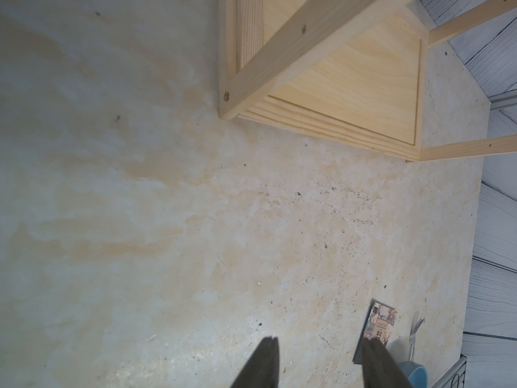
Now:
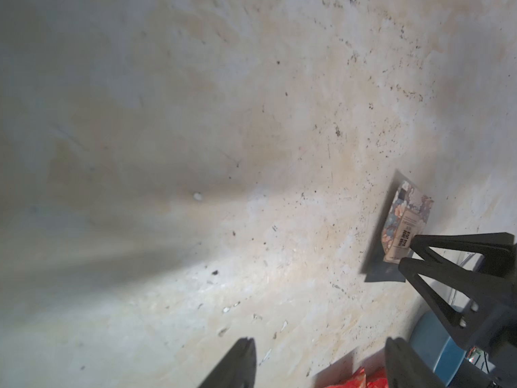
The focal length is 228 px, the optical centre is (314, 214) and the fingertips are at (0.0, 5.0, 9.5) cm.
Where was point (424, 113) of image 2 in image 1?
[374, 230]
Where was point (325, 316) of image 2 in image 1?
[315, 360]
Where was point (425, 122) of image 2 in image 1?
[375, 234]
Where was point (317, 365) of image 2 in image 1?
out of view
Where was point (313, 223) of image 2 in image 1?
[311, 296]
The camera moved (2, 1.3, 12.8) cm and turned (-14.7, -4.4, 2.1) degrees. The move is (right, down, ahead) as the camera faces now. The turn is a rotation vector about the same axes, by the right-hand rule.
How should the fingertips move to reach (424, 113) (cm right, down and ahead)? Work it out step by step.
Match in image 1: (374, 230)
Lens distortion: small, but non-square pixels can throw off triangulation
Depth ≈ 19.3 cm
Right of the camera ≈ 9.3 cm
Down from the camera ≈ -8.1 cm
Offset = (right, down, depth) - fingertips = (9.3, -8.1, 19.3) - (0.0, 5.0, 9.5) = (9.3, -13.1, 9.8) cm
Between the fingers? no
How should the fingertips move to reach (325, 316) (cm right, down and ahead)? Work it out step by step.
Match in image 1: (315, 360)
Lens distortion: small, but non-square pixels can throw off triangulation
Depth ≈ 18.6 cm
Right of the camera ≈ 0.9 cm
Down from the camera ≈ 7.7 cm
Offset = (right, down, depth) - fingertips = (0.9, 7.7, 18.6) - (0.0, 5.0, 9.5) = (0.9, 2.7, 9.1) cm
Between the fingers? no
